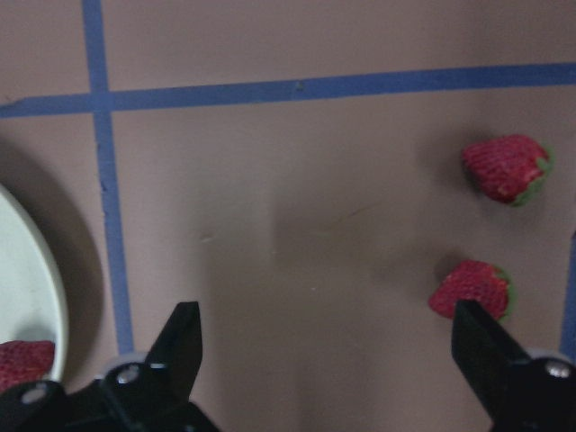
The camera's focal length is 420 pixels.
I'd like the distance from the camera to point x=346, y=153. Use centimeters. Roughly 20.6 cm.
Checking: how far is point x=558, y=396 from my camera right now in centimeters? Roughly 8.8 cm.
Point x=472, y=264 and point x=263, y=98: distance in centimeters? Roughly 12.7 cm.
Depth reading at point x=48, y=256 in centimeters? Roughly 20.3 cm.
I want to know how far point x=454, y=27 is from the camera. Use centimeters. Roughly 19.1 cm.
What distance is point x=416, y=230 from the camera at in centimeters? Roughly 21.1 cm.
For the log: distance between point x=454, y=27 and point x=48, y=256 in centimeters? Roughly 21.9 cm.
